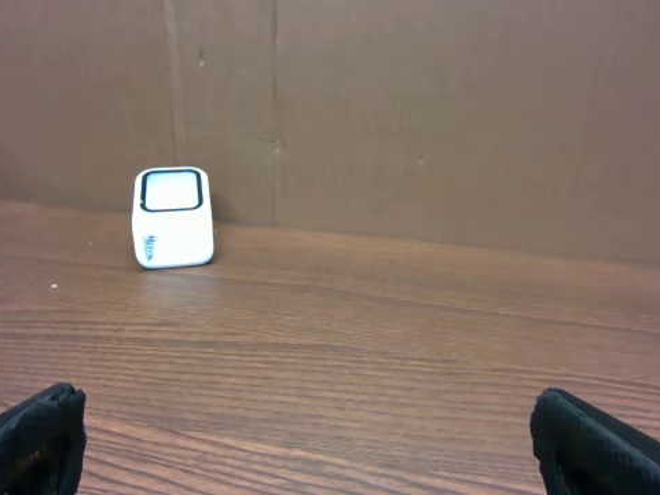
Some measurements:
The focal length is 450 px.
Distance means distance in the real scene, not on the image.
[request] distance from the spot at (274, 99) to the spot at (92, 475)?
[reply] 46 cm
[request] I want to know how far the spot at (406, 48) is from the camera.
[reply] 53 cm
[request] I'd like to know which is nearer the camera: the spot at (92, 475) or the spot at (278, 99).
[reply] The spot at (92, 475)
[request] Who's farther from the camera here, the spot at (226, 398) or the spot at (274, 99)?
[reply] The spot at (274, 99)
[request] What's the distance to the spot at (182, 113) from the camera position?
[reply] 61 cm
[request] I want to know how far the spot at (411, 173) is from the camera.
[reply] 59 cm
